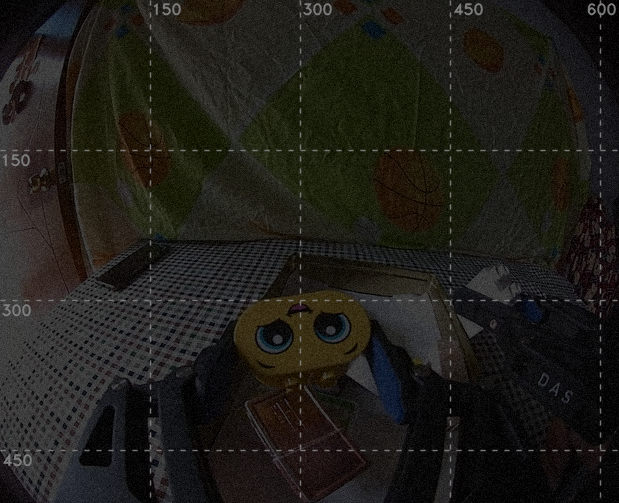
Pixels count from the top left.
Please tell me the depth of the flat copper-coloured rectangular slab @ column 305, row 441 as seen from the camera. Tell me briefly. Maybe 10.4 centimetres.
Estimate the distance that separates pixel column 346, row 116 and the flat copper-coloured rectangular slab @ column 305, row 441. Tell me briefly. Roughly 41.6 centimetres in a straight line.
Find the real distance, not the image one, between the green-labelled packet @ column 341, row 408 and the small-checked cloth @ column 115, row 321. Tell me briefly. It comes to 28.6 centimetres.
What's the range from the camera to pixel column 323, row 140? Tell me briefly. The camera is 35.2 centimetres from pixel column 323, row 140.
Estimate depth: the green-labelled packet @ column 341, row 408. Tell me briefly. It's about 14.1 centimetres away.
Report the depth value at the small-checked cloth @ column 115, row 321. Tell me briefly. 23.1 centimetres from the camera.
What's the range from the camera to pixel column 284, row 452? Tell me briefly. Depth: 9.7 centimetres.
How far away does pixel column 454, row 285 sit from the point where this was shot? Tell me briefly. About 35.2 centimetres from the camera.
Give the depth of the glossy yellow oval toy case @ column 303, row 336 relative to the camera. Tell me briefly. Roughly 10.0 centimetres from the viewpoint.
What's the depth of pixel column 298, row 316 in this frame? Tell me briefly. 10.6 centimetres, roughly.
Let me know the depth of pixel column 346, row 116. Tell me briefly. 33.0 centimetres.
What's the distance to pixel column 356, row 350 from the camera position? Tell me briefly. About 9.6 centimetres.
